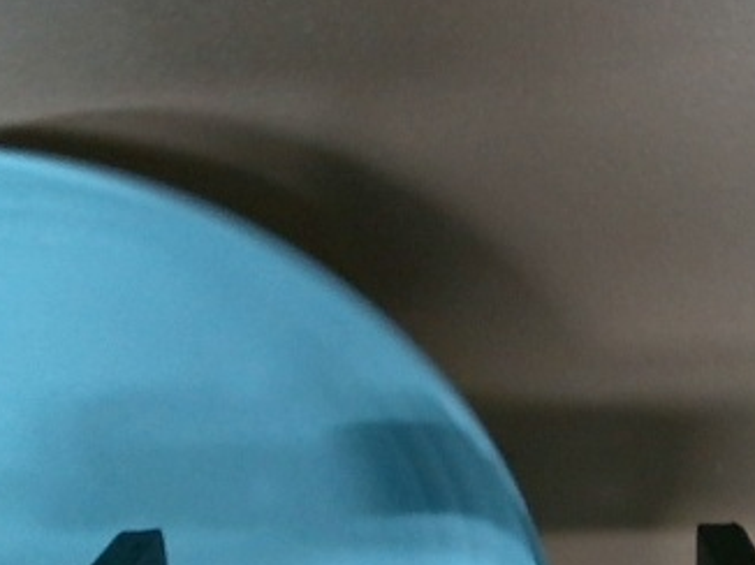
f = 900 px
What is the lateral distance, with direction, from the gripper tips to the blue plate at column 96, row 441? Measure in cm.
=> left: 6.7 cm
What's the approach distance from the fingertips to the blue plate at column 96, row 441? Measure in cm.
=> ~1.4 cm
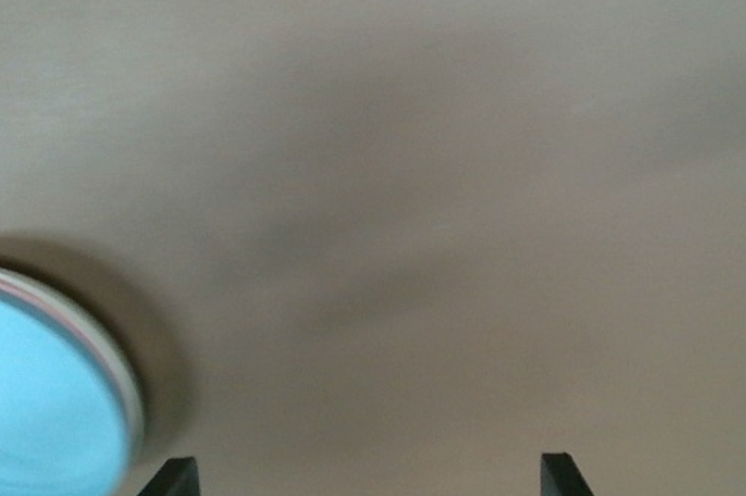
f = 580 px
What is the lateral distance, with direction, from the gripper tips to the blue plate at column 12, row 407? Measure in cm.
=> left: 24.9 cm
What's the approach distance from the fingertips to the blue plate at column 12, row 407? Measure in cm.
=> ~20.8 cm
